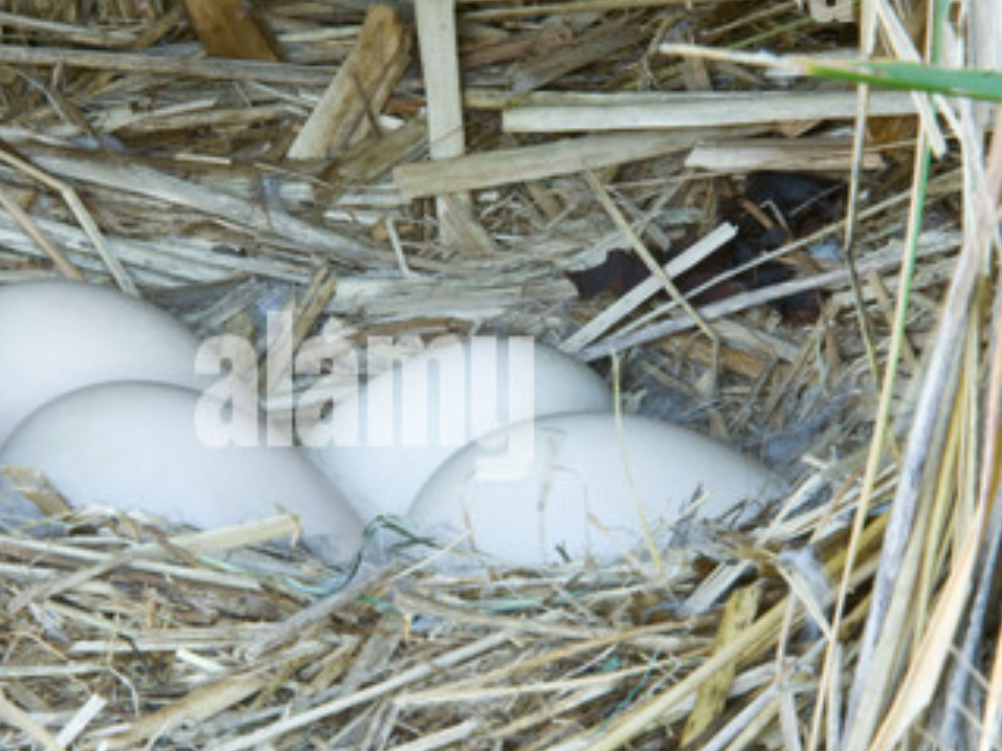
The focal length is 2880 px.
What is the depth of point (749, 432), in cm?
71.4
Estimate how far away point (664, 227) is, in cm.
75.9
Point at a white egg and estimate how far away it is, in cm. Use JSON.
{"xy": [585, 488], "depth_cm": 63.2}
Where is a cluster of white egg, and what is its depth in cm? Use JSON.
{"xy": [343, 466], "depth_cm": 69.3}
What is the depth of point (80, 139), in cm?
78.4
